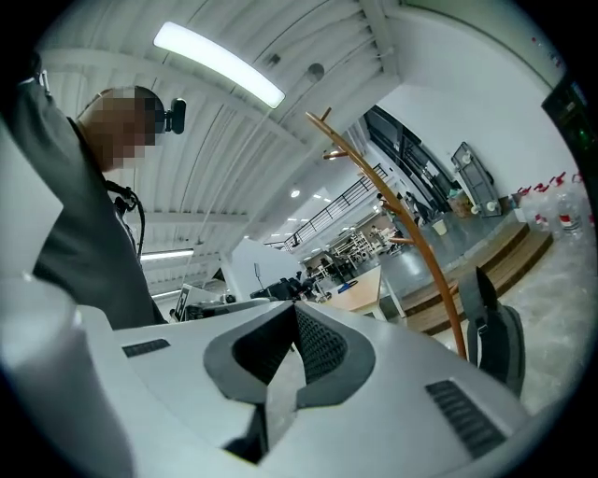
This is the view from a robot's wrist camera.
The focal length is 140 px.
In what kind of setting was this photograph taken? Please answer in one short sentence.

The photograph was taken inside a large, open indoor space with white walls and a high ceiling.

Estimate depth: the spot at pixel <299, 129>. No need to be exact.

Approx. 6 ft

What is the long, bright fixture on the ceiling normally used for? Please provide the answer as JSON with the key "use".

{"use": "lighting the room"}

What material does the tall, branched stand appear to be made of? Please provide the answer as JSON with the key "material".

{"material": "wood"}

